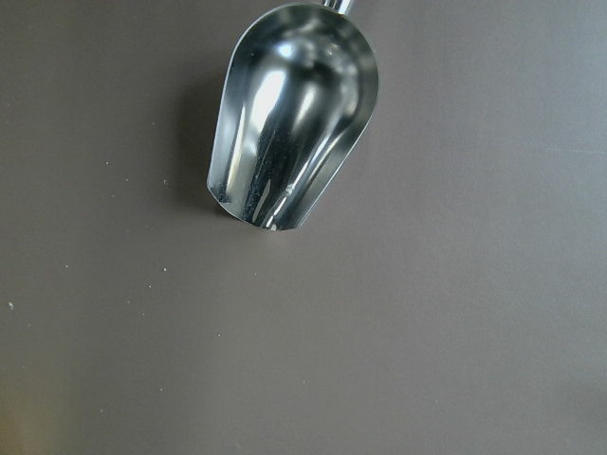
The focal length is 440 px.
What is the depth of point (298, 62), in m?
0.299
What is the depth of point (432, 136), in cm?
32.6
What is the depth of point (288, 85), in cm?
30.2
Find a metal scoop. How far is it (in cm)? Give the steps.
Pixel: (298, 100)
Edge pixels: (223, 93), (363, 128)
Size in the image = √((363 − 223)² + (128 − 93)²) = 144 px
Physical size ≈ 9.4 cm
Depth = focal length × physical size / size in the image = 440 × 9.4 / 144 = 28.7 cm
